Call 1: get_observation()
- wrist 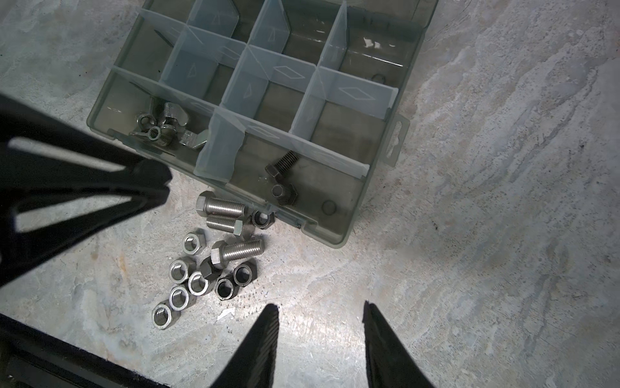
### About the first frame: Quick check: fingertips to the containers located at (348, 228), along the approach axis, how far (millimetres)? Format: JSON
{"result_mm": 84}

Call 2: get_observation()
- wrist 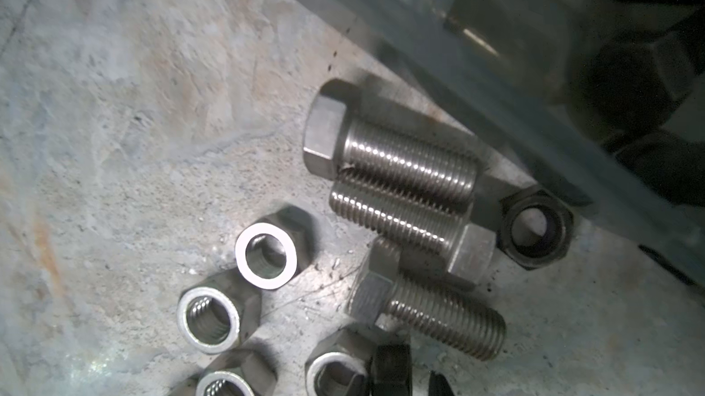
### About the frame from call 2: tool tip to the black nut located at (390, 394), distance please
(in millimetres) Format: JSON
{"result_mm": 2}

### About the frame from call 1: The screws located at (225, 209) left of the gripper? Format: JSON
{"result": true}

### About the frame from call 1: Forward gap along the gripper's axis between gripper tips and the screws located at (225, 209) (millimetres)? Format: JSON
{"result_mm": 137}

